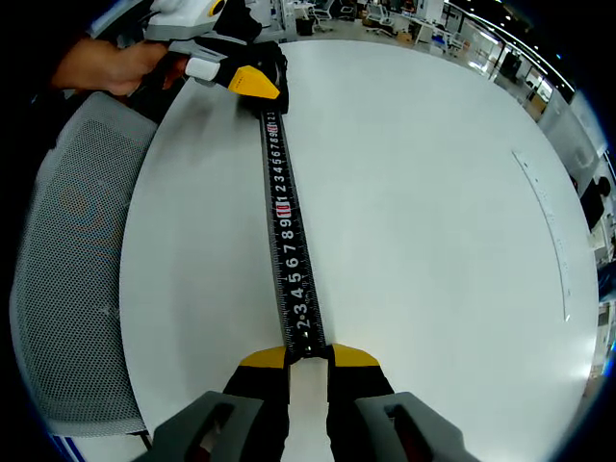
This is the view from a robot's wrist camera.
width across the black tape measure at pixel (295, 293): 22 mm
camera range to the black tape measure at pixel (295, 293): 114 mm
